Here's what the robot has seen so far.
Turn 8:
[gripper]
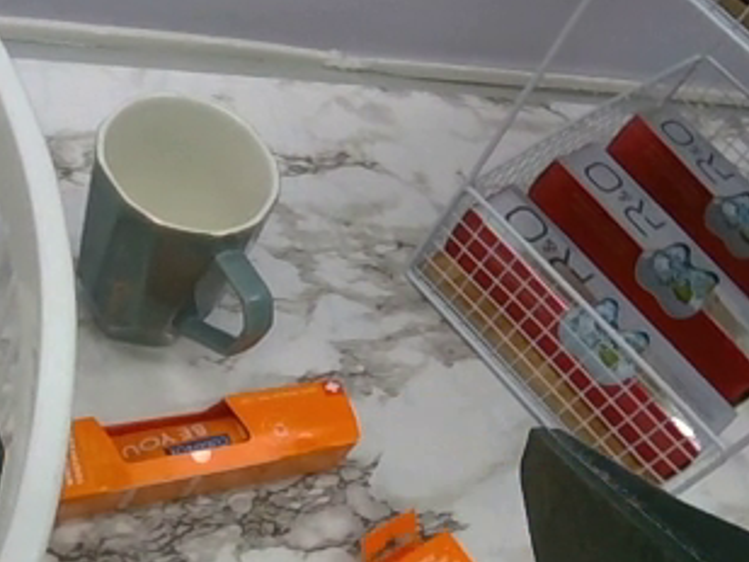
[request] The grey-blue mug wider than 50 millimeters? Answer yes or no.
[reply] yes
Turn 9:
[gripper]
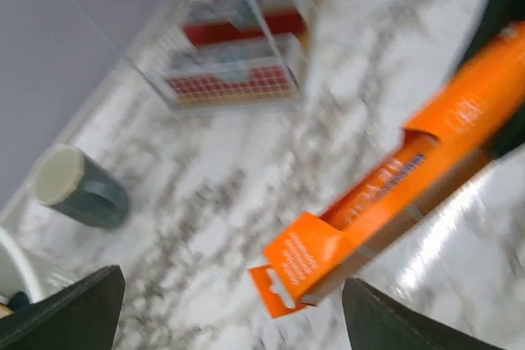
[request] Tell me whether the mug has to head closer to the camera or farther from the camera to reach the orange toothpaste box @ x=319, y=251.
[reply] closer
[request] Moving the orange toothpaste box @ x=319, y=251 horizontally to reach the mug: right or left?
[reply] left
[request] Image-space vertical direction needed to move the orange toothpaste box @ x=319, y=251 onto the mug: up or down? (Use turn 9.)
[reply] up
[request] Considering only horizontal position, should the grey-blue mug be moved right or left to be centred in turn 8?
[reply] right
